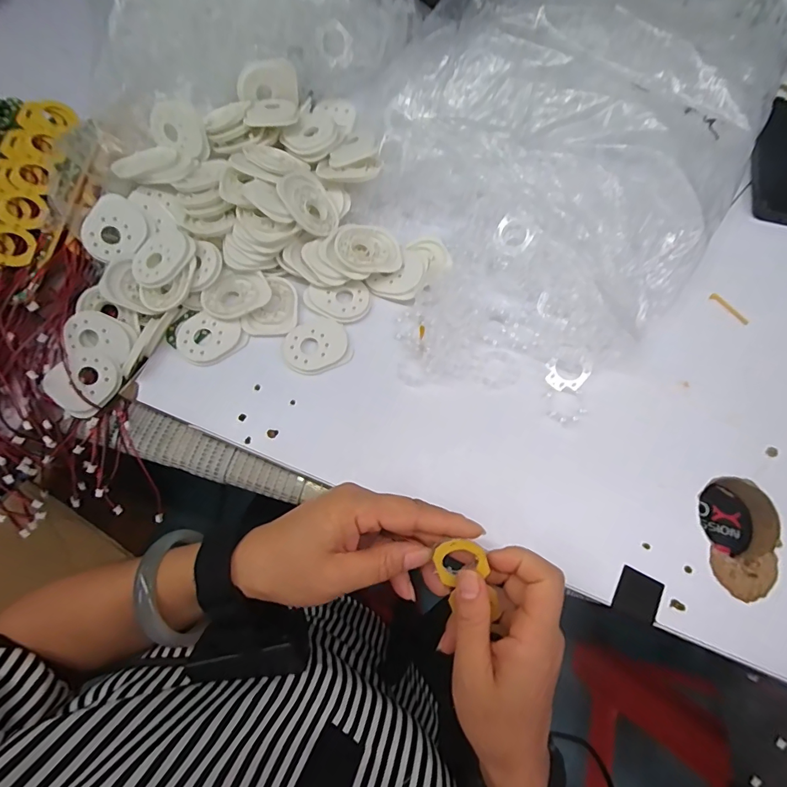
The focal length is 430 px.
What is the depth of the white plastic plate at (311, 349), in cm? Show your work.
Edge pixels: (282, 345), (348, 345)
True size ≈ 5.7 cm
Apparent size = 348 − 282 = 66 px
Distance = focal length × true size / apparent size = 430 × 5.7 / 66 = 37.1 cm
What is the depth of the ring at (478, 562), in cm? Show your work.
Edge pixels: (434, 568), (486, 554)
True size ≈ 3.4 cm
Apparent size = √((486 − 434)² + (568 − 554)²) = 54 px
Distance = focal length × true size / apparent size = 430 × 3.4 / 54 = 27.1 cm
